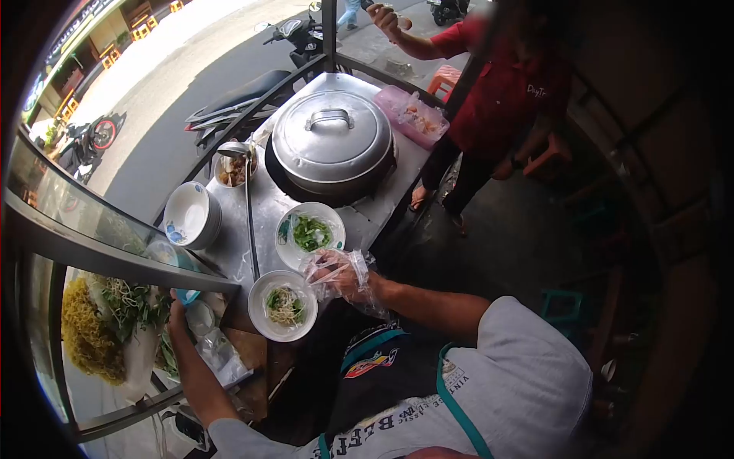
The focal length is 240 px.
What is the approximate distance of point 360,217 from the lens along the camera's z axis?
659 millimetres

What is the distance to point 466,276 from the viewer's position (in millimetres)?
1645

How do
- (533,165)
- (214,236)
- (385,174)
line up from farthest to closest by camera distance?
(533,165)
(385,174)
(214,236)

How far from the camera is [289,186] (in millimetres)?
670

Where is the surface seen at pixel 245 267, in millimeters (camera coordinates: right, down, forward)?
(-338, 123, 599)

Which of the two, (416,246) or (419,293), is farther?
(416,246)

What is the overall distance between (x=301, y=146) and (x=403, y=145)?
13.12 inches

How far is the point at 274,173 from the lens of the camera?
0.682 metres

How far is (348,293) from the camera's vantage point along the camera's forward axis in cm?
35.3

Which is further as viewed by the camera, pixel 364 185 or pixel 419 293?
pixel 364 185

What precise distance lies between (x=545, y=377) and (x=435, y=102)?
761 millimetres

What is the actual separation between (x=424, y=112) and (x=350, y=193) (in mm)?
378

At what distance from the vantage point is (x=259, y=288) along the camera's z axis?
52.0 centimetres

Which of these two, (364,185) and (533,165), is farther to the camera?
(533,165)

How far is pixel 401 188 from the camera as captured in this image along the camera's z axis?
2.286ft

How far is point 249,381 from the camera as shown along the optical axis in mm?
463

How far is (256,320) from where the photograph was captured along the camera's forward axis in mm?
491

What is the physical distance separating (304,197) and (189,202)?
0.344 meters

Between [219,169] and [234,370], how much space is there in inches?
22.55

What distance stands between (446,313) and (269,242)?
0.497 m

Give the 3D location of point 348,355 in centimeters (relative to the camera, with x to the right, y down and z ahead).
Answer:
(-4.6, 36.3, 57.3)

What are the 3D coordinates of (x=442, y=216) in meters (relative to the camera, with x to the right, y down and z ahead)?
(0.582, -0.055, 1.707)

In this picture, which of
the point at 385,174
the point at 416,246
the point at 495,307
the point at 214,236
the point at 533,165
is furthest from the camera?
the point at 533,165
